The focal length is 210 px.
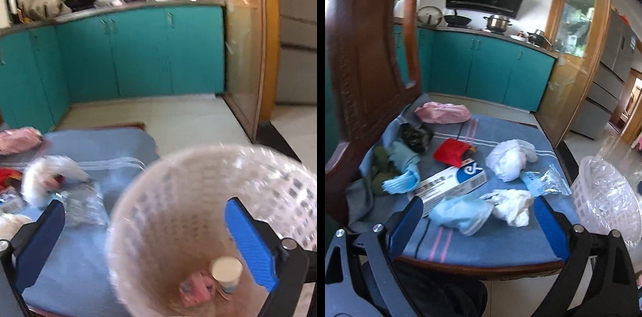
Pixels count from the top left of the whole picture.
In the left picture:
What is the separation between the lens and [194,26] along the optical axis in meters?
1.299

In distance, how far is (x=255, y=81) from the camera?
1.013m

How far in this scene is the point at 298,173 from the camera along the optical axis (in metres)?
0.254

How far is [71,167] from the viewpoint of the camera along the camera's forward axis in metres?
0.312

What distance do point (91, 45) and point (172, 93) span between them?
29.06 inches

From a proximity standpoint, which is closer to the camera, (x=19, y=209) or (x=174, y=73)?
(x=19, y=209)

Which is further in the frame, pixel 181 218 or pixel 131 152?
pixel 131 152

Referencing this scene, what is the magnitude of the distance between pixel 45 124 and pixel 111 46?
74.4 cm

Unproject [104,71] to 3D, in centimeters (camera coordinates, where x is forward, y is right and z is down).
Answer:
(149.9, -41.3, -66.6)

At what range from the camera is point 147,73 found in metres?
1.522

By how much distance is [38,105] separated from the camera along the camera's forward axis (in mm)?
1161

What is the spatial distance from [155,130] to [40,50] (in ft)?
3.115

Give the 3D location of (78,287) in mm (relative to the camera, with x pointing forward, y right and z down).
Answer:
(192, -85, 145)

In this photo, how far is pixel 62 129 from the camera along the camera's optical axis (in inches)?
55.30

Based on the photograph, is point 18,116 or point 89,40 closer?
point 18,116

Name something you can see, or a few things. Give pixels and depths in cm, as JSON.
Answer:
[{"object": "basket", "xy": [149, 212], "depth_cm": 26.9}]

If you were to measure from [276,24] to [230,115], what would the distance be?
0.715 m

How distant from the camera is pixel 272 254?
69 mm
